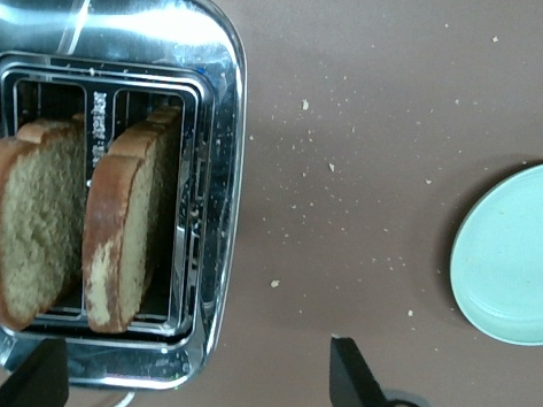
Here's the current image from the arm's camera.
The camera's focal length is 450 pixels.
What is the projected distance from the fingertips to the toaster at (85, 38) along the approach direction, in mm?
Roughly 70 millimetres ahead of the tips.
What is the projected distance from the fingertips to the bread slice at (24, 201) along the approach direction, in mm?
Roughly 61 millimetres ahead of the tips.
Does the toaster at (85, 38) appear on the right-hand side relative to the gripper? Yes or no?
no
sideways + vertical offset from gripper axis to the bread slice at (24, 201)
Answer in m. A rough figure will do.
The gripper should go 0.09 metres left and 0.05 metres up.
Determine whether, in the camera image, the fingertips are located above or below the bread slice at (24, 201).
In the camera image, the fingertips are below the bread slice at (24, 201).
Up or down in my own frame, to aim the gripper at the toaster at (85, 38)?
In the tool frame, the vertical direction toward the toaster at (85, 38) is up.
